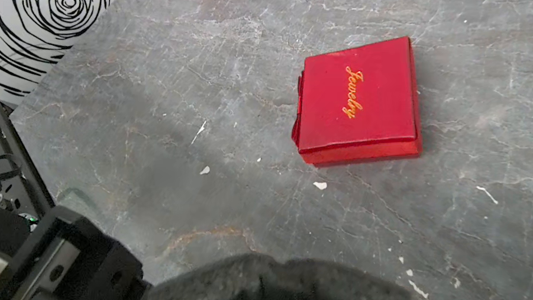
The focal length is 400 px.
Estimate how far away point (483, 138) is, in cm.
27.8
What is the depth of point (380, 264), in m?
0.267
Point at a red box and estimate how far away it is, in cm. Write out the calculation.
Location: (355, 121)
Opposite edges: (298, 107), (417, 96)
Apparent size = sqrt((417 - 298)^2 + (107 - 96)^2) = 120 px
Real size ≈ 8.8 cm
Distance = focal length * real size / apparent size = 400 * 8.8 / 120 = 29.3 cm
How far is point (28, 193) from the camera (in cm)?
45.7
